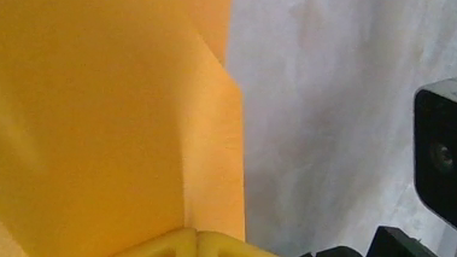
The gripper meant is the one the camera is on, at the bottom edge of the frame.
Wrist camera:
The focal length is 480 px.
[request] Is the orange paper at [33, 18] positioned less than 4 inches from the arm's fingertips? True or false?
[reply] true
